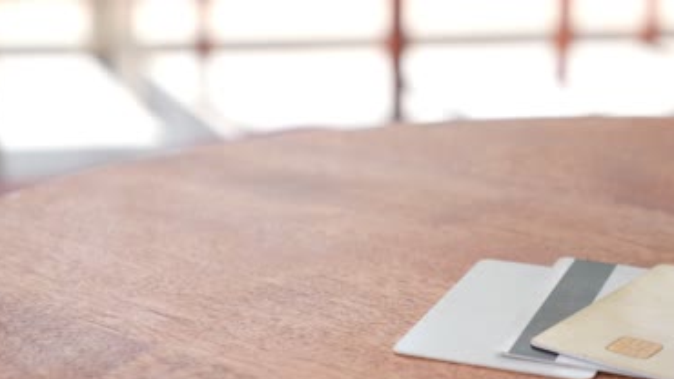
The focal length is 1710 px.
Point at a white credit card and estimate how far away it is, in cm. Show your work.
Location: (485, 321)
Opposite edges: (396, 345), (540, 303)
Apparent size = √((540 - 396)² + (345 - 303)²) = 150 px
Real size ≈ 4.2 cm
Distance from the camera = focal length · real size / apparent size = 1710 · 4.2 / 150 = 47.9 cm
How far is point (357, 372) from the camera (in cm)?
44.3
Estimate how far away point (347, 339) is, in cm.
46.4
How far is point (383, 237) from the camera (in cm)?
54.9
